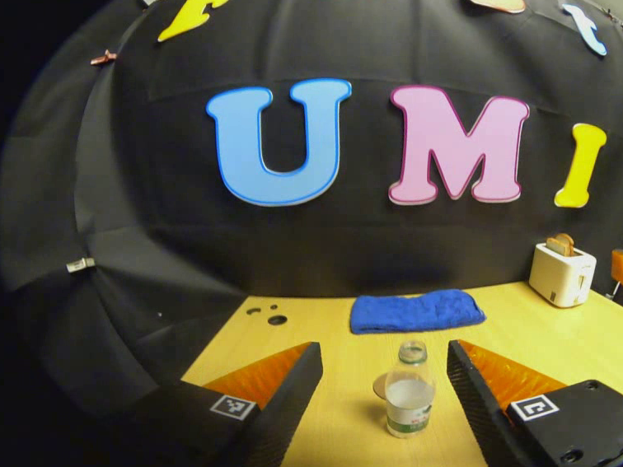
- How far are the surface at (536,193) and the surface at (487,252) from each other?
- around 24 centimeters
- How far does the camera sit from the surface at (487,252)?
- around 63 centimeters
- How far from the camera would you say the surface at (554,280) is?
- around 51 centimeters
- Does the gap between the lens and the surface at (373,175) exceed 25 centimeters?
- yes
